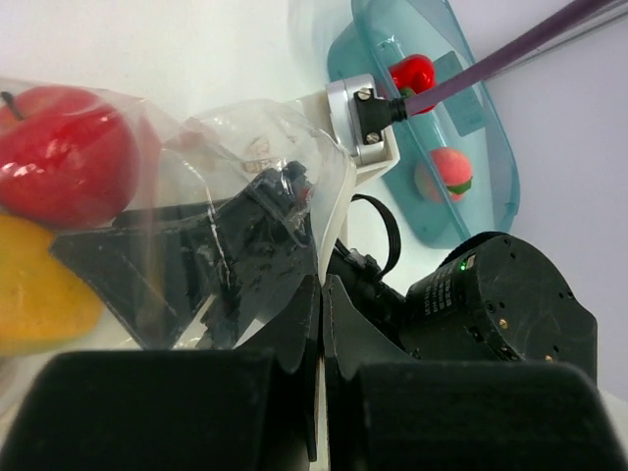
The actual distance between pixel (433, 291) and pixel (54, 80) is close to 273 mm.
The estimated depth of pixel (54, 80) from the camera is 252 mm.
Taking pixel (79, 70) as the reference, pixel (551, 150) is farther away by 436 mm.
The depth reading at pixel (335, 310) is 106 mm.
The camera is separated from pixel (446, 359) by 159 mm.
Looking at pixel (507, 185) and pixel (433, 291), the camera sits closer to pixel (433, 291).
